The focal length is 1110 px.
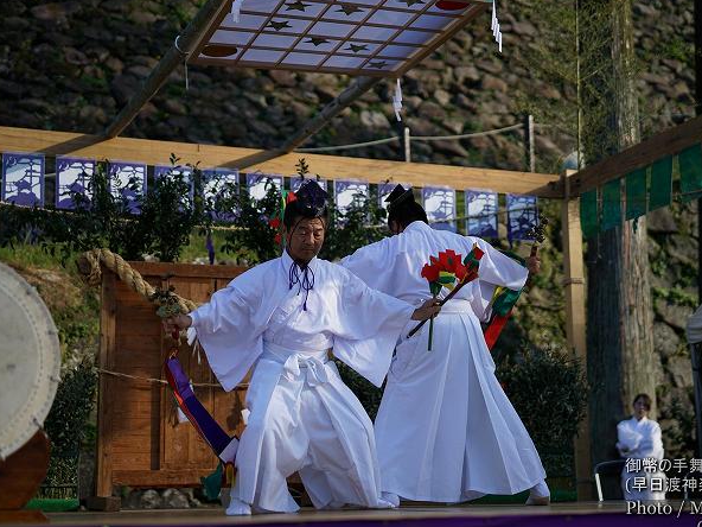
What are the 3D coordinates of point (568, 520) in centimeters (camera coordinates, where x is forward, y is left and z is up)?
(356, -70, -83)

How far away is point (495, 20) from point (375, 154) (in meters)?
7.48

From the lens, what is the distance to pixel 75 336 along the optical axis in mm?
11346

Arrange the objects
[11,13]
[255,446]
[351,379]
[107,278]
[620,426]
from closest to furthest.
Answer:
1. [255,446]
2. [107,278]
3. [351,379]
4. [620,426]
5. [11,13]

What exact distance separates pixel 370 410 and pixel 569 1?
6323 mm

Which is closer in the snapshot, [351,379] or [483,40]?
[351,379]

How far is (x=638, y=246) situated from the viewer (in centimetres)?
1143

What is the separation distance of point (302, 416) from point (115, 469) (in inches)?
86.4

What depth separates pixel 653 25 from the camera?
16621 mm

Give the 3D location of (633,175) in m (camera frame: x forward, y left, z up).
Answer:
(8.14, -2.09, 0.65)

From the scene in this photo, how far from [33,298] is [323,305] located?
181 centimetres

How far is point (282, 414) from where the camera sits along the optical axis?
4901 millimetres

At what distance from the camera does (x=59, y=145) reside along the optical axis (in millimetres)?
8023

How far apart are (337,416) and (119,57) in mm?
9768

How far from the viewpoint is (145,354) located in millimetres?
6993

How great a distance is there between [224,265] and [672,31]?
38.0 feet

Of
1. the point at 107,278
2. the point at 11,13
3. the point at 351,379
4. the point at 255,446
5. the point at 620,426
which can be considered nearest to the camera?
the point at 255,446

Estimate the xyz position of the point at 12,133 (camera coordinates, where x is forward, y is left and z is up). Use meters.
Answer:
(7.93, 2.41, 0.92)

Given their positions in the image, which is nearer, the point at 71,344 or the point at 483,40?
the point at 71,344

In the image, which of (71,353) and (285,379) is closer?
(285,379)

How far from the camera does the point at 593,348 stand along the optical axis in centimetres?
1141

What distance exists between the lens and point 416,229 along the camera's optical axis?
6.25 metres

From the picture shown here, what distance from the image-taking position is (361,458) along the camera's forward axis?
5031mm
